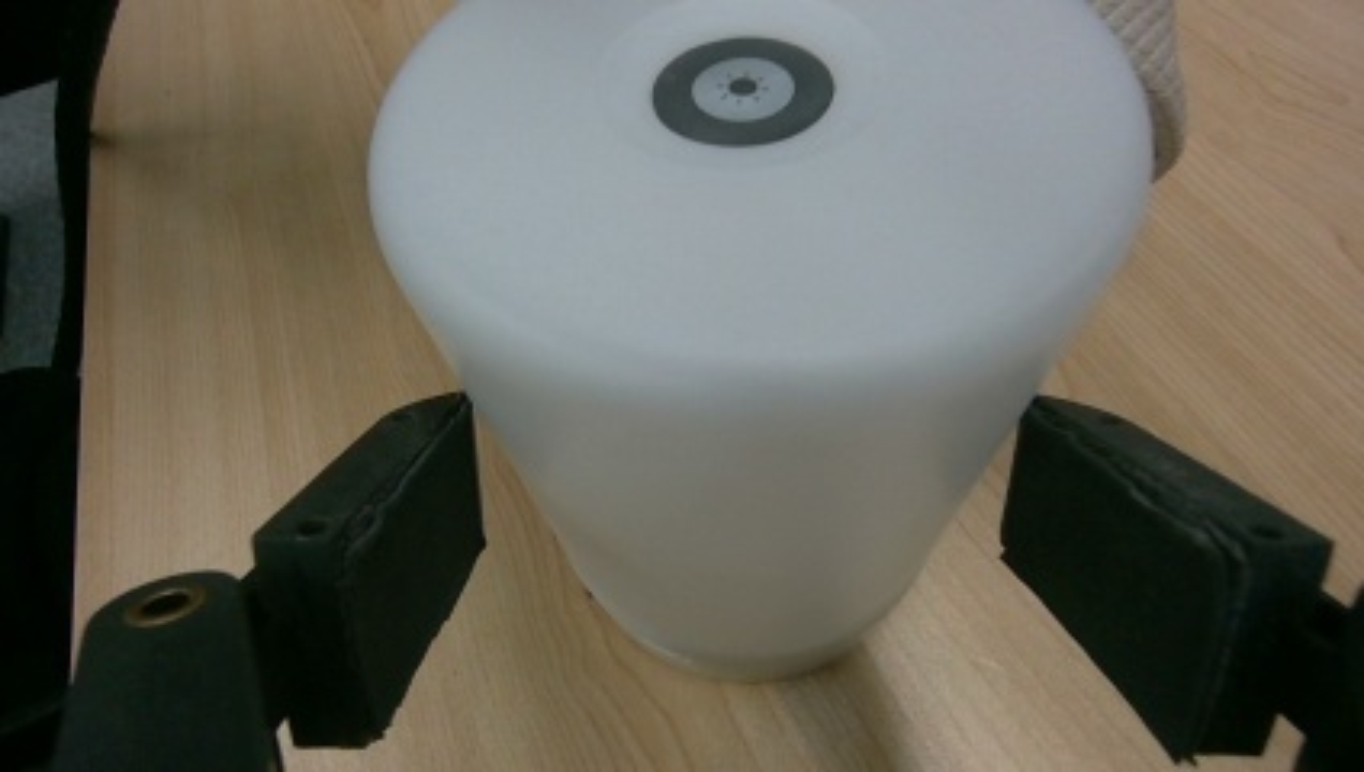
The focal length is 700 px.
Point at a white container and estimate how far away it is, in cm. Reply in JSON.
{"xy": [757, 323], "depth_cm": 6.0}
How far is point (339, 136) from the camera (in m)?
0.272
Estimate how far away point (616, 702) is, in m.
0.153
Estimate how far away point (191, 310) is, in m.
0.228
